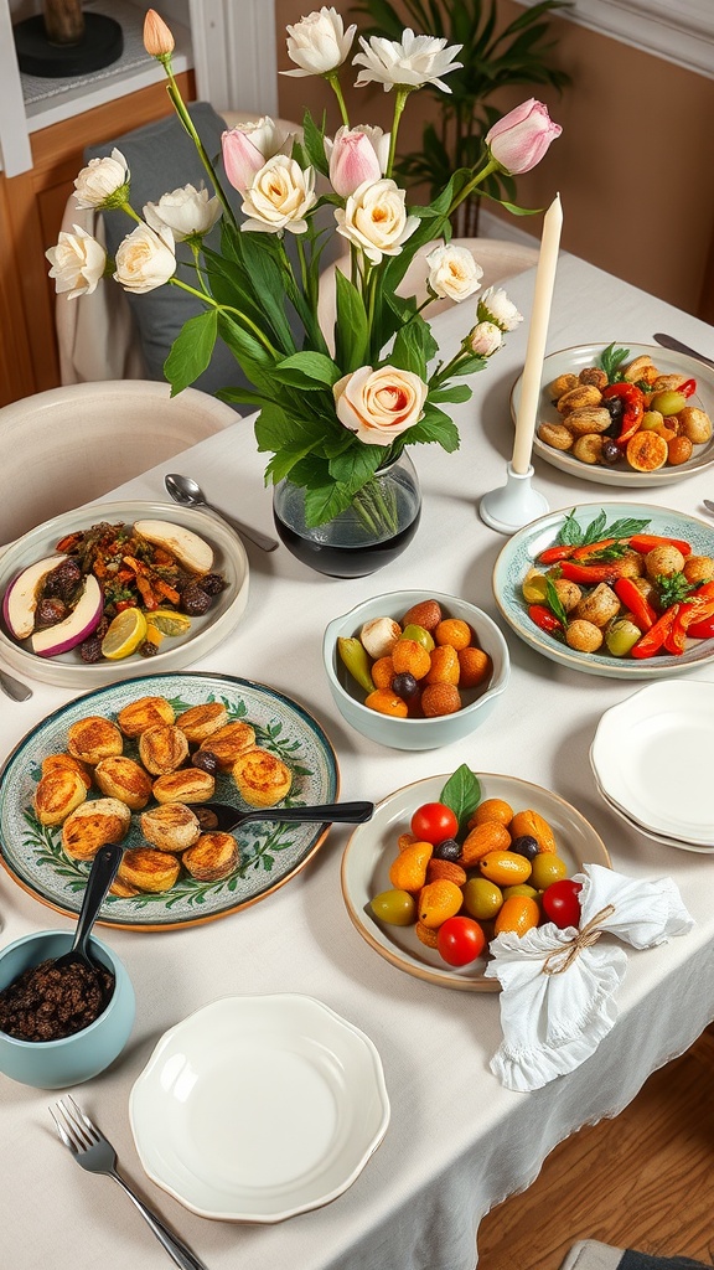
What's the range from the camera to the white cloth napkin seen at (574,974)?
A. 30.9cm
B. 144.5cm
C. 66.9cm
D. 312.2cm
B
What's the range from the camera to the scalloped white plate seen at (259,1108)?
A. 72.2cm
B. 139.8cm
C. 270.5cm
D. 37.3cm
B
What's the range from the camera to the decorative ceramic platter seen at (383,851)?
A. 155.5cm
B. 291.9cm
A
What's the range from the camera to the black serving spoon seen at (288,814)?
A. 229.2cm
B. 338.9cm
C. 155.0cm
C
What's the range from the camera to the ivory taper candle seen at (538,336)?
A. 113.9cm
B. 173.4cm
B
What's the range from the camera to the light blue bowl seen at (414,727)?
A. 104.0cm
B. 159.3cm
B
